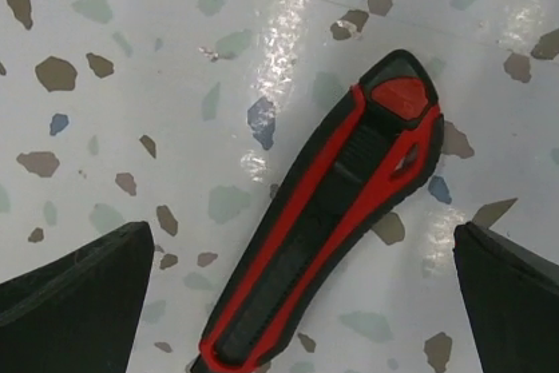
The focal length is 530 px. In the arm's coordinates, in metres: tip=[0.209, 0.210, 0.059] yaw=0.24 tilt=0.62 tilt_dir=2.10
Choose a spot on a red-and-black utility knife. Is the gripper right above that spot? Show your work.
Red-and-black utility knife: pixel (321, 227)
Going straight down, the gripper lands at: (321, 193)
Gap right in the picture ~ 0.000 m
Gap up in the picture ~ -0.013 m
Picture right, in the arm's axes = (cos(yaw), sin(yaw)) = (cos(0.24), sin(0.24)) = (0.971, 0.238)
Picture up, in the arm's axes = (-sin(yaw), cos(yaw)) = (-0.238, 0.971)
Move = gap right * picture right + gap up * picture up = 0.000 * (0.971, 0.238) + (-0.013) * (-0.238, 0.971) = (0.003, -0.013) m
New position = tip + move = (0.209, 0.210) + (0.003, -0.013) = (0.212, 0.197) m
Distance to move = sqrt(0.003**2 + (-0.013)**2) = 0.013 m
Lined up (within 0.02 m)? 0.013 < 0.02, so yes
